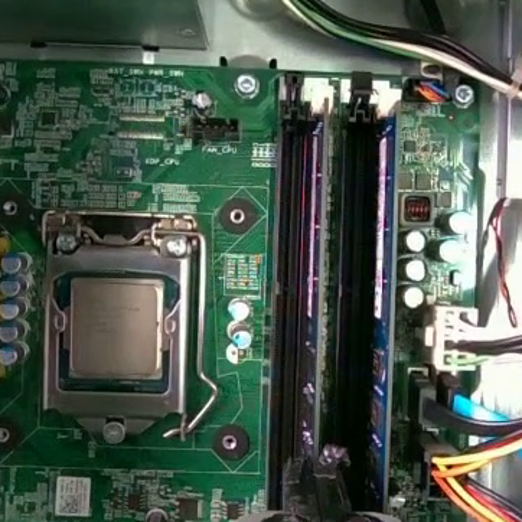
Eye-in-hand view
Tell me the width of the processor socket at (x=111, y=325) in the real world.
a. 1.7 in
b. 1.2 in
b. 1.2 in
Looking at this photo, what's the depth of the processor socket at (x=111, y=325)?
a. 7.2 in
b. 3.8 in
a. 7.2 in
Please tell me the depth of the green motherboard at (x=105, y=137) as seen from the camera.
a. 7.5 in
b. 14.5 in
a. 7.5 in
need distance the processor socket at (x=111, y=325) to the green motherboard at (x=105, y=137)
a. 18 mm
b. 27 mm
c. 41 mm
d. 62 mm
d. 62 mm
